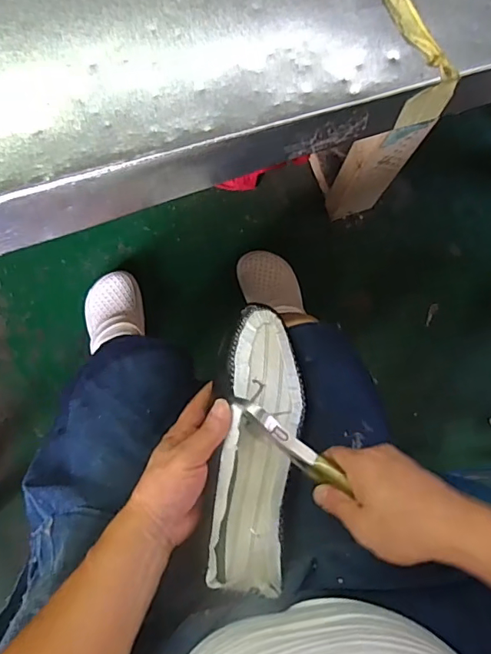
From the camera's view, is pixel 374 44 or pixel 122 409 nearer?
pixel 374 44

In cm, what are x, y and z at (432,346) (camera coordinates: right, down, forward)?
(39.8, 3.9, 105.4)

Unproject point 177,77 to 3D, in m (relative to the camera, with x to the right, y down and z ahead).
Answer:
(-0.052, -0.191, 0.369)

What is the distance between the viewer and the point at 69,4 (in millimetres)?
371

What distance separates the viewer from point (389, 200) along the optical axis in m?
1.055

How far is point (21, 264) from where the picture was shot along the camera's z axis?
1.038 metres

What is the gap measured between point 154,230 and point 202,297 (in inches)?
6.99

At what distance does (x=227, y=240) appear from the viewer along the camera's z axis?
108.0 cm

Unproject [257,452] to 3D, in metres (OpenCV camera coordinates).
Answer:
(0.012, 0.115, 0.467)

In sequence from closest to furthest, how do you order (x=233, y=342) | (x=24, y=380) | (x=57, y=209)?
(x=57, y=209) → (x=233, y=342) → (x=24, y=380)

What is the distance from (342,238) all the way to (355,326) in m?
0.206

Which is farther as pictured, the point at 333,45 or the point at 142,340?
the point at 142,340

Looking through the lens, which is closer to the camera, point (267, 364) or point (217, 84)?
point (217, 84)

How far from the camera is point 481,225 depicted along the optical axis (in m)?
1.104

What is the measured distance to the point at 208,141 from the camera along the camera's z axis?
357 mm

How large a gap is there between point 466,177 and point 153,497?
1022mm

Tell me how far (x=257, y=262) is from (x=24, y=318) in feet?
1.622

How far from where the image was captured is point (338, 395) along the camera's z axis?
51.0 centimetres

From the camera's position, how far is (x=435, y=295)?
1.069 metres

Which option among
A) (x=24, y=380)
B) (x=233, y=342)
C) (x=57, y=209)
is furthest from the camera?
(x=24, y=380)

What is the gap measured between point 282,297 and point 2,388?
0.585 meters

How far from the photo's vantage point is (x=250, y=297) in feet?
3.310

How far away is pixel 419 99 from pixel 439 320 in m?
0.750
